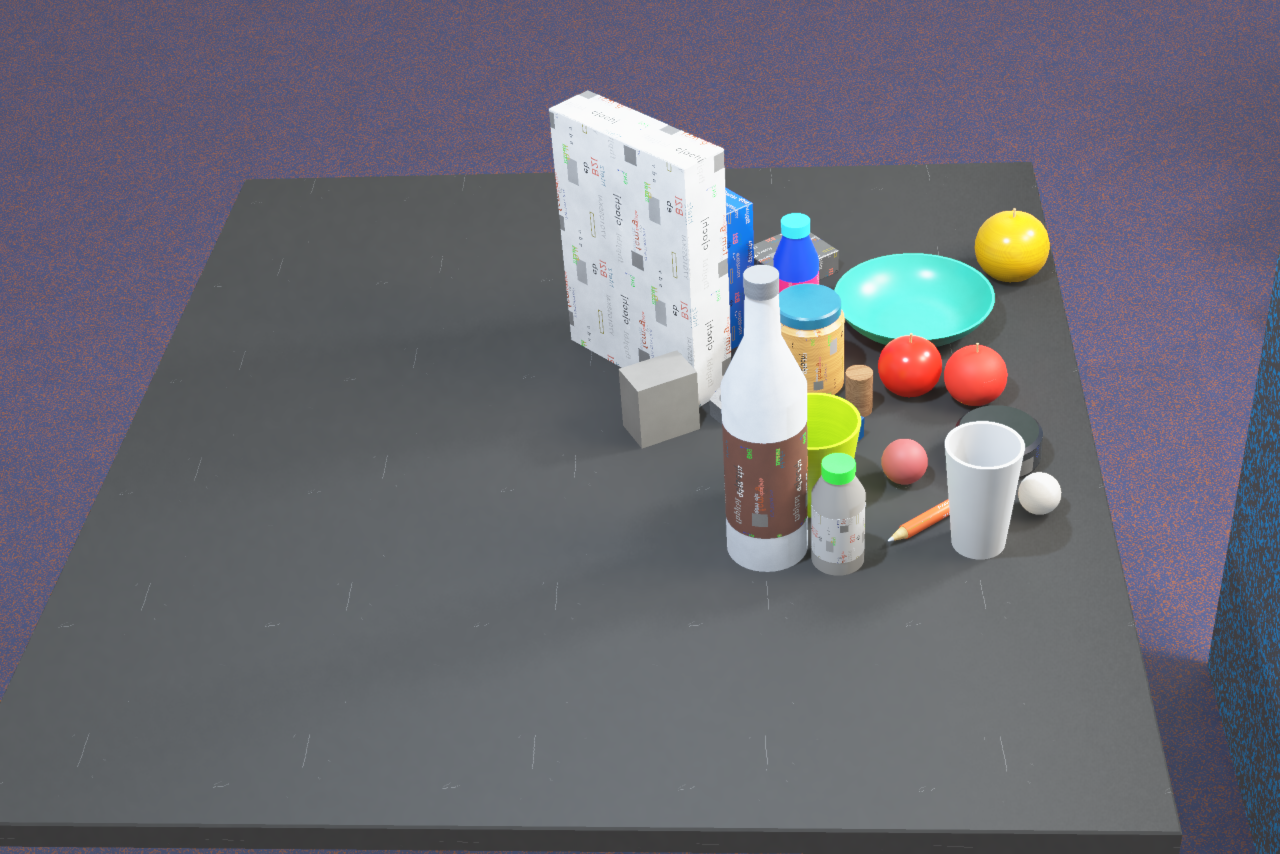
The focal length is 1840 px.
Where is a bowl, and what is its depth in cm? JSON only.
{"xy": [915, 298], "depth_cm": 205.3}
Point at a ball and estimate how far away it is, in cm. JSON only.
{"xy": [1039, 493], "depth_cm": 172.4}
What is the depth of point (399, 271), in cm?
217.2
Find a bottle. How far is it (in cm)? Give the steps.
Location: (838, 517)
Edges: (811, 514), (864, 514)
Apparent size = 864 − 811 = 53 px
Actual size ≈ 4.8 cm
Distance = focal length × actual size / apparent size = 1840 × 4.8 / 53 = 166.6 cm
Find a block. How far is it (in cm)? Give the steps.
Location: (659, 399)
Edges: (647, 360), (672, 437)
Apparent size = √((672 − 647)² + (437 − 360)²) = 81 px
Actual size ≈ 8.3 cm
Distance = focal length × actual size / apparent size = 1840 × 8.3 / 81 = 188.5 cm
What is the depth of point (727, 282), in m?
1.87
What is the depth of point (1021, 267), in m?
2.03
